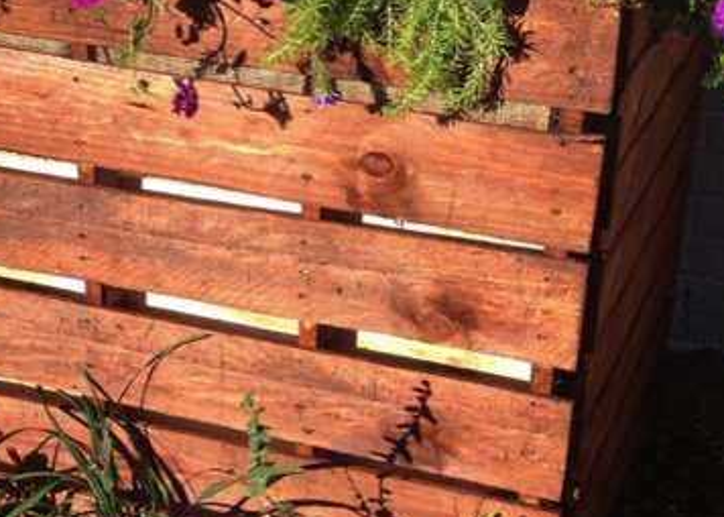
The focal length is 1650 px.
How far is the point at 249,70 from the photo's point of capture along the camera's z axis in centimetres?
301

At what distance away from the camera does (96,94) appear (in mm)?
3136

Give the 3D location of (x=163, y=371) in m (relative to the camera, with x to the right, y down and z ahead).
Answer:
(-0.40, 0.23, 3.33)

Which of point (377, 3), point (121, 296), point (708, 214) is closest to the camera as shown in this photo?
point (377, 3)

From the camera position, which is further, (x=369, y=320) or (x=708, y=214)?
(x=708, y=214)

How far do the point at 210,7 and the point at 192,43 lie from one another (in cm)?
8

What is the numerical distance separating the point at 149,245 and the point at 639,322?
126 centimetres

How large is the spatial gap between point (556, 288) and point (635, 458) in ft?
5.02

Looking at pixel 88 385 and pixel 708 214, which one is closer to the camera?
pixel 88 385

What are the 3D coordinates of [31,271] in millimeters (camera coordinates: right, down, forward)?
(-680, 27, 3360)

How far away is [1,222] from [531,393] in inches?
44.4

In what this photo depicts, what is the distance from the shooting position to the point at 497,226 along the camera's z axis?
2947 mm

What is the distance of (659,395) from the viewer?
15.3ft

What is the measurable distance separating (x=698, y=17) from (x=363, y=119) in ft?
2.14

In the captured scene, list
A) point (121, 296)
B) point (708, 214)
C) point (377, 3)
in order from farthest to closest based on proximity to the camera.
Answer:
point (708, 214)
point (121, 296)
point (377, 3)

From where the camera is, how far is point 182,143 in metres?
3.11

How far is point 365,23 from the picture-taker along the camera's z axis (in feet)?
9.40

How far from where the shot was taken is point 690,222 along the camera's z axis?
483 centimetres

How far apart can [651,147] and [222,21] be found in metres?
1.00

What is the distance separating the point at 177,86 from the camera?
119 inches

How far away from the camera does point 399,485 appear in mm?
3233

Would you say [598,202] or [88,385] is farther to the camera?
[88,385]

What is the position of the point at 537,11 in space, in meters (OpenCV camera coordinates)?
(0.29, -0.41, 2.78)
